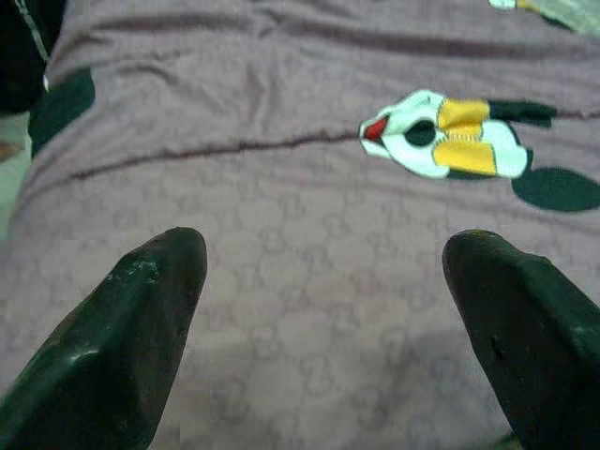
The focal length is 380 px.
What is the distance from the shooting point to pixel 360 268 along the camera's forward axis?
16.6 cm

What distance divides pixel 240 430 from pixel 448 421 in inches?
2.77

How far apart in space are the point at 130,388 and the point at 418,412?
101 millimetres

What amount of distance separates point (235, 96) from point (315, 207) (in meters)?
0.116

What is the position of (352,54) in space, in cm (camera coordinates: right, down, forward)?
(4.1, -13.6, 30.6)

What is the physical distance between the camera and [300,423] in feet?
0.409

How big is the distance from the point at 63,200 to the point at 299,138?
0.134 meters

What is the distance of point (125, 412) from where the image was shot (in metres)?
0.061

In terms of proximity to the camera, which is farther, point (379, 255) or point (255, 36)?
point (255, 36)

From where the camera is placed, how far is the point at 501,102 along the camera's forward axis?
10.30 inches

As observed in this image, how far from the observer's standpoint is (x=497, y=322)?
0.076 metres

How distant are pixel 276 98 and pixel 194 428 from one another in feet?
0.662

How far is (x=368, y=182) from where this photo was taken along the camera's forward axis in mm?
202

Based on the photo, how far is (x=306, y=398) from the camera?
12.9 cm

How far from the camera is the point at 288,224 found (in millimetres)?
181

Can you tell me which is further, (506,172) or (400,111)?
(400,111)

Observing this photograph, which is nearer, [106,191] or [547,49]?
[106,191]

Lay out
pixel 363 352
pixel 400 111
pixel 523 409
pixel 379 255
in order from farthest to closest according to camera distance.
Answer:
pixel 400 111
pixel 379 255
pixel 363 352
pixel 523 409

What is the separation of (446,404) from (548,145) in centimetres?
17.9

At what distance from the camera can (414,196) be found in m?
0.196

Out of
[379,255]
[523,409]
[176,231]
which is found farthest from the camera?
[379,255]

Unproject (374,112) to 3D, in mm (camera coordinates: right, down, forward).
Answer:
(48, -71, 246)

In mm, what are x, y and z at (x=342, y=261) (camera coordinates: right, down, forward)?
(18, 17, 169)
